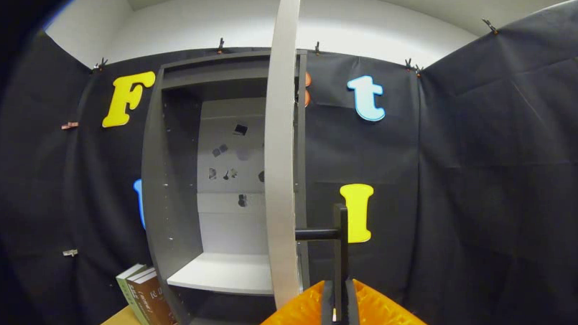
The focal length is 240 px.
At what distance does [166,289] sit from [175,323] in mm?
293

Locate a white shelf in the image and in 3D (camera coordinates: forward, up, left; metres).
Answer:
(225,272), at (0.543, -0.321, 0.180)

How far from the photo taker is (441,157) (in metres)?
0.862

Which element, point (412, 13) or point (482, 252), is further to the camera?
point (412, 13)

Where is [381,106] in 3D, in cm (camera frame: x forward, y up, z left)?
(96.2, 29.4, -39.9)

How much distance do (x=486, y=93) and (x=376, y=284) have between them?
1.039 m

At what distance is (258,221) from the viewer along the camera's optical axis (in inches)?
28.50

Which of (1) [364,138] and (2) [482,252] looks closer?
(2) [482,252]

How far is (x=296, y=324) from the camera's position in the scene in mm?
82

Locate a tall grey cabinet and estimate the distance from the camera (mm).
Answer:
(179, 200), 589 mm

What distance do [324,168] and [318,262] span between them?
444 millimetres

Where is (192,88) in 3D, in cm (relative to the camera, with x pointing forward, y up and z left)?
(52.8, 21.1, 24.6)

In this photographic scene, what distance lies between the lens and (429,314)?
0.756 metres

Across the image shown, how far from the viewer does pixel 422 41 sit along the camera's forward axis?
3.497 ft

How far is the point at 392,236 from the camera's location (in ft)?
2.987

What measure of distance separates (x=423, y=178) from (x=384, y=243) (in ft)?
1.258

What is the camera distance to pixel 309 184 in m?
0.926

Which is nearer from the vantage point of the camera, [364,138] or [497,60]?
[497,60]

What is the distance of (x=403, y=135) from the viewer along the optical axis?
952mm
